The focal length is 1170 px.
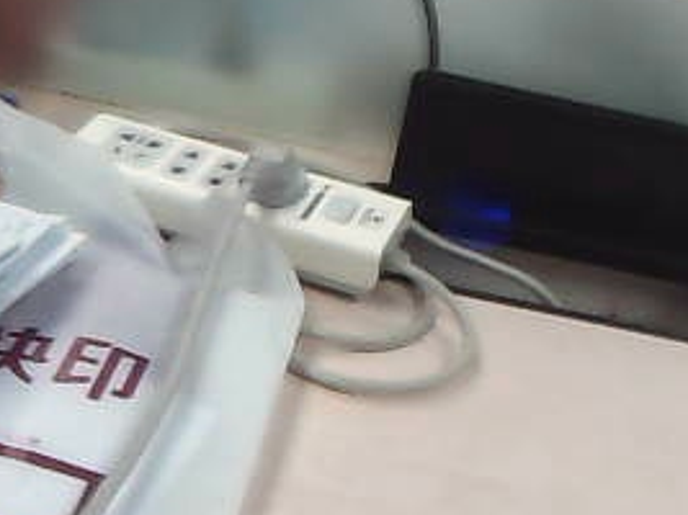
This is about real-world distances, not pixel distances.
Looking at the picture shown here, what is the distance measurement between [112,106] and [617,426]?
0.40 m

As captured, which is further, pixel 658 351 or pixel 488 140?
pixel 488 140

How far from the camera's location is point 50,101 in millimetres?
779

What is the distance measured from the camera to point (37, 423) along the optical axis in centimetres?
47.4

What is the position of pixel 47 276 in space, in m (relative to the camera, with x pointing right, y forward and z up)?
(-0.137, 0.552, -0.009)

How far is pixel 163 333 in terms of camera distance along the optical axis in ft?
1.74

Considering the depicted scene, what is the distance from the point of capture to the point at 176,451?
1.582 ft

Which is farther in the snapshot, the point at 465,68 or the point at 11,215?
the point at 465,68

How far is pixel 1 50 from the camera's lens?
2.560ft

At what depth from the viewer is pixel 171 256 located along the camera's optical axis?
0.61 metres

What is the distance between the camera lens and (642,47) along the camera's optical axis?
2.389ft

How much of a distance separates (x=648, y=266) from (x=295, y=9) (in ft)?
0.92

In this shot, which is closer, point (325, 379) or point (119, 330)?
point (119, 330)

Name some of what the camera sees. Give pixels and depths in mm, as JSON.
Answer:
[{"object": "white power strip", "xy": [246, 191], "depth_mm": 627}]

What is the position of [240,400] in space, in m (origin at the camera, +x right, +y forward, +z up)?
(-0.045, 0.517, -0.062)

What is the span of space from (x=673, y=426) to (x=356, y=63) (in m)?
0.32

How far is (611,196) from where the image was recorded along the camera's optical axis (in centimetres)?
74.2

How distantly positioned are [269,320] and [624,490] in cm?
18.6
